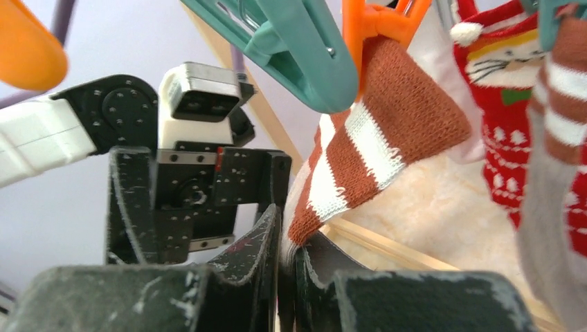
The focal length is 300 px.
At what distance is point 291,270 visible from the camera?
97mm

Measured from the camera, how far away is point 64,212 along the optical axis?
53.8 cm

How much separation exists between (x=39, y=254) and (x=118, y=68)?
15.12 inches

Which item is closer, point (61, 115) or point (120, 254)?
point (120, 254)

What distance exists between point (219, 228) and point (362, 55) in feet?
0.694

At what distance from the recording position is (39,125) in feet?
0.755

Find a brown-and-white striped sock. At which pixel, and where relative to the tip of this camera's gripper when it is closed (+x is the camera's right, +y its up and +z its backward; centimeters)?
[388, 131], offset (3.1, 3.1, 6.5)

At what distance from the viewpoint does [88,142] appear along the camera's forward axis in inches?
9.69

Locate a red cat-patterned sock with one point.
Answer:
[502, 103]

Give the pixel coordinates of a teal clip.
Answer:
(291, 48)

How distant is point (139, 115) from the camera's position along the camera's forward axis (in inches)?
10.11

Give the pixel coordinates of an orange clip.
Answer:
(376,21)

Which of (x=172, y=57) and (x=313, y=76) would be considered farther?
(x=172, y=57)

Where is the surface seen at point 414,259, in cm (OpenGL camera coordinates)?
(16.7, -12.6, -41.2)

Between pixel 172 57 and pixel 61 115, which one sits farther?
pixel 172 57

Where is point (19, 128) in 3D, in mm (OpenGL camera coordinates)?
(-209, 30, -225)

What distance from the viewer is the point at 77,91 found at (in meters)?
0.235

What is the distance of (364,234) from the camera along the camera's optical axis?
48.0cm

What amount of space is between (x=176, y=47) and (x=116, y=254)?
0.386 meters

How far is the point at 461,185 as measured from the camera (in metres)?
0.485

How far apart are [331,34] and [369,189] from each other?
45mm
